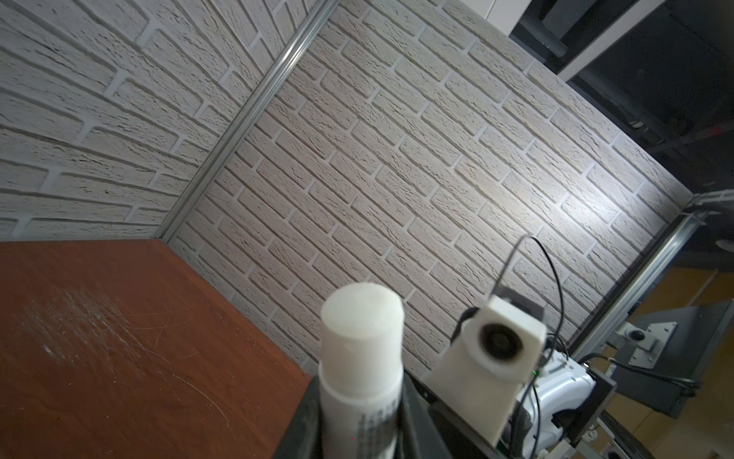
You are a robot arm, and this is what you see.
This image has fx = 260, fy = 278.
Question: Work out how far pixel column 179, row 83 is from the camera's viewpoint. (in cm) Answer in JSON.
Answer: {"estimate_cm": 51}

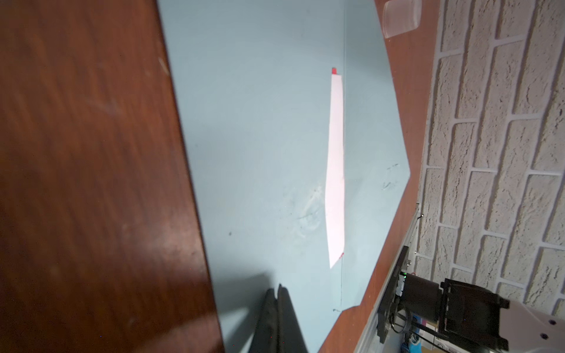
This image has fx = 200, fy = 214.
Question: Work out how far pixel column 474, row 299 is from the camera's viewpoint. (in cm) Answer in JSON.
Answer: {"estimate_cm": 28}

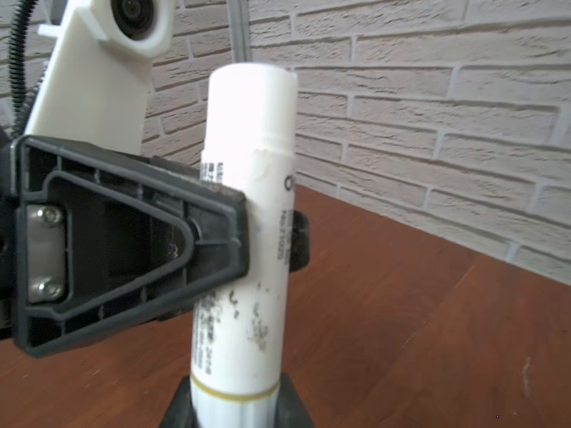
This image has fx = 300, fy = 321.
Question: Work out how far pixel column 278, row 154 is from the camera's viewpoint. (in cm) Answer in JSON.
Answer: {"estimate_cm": 7}

